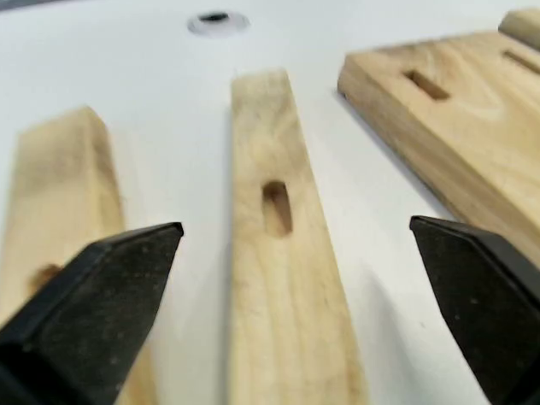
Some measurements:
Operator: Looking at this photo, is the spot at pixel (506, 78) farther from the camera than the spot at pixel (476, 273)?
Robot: yes
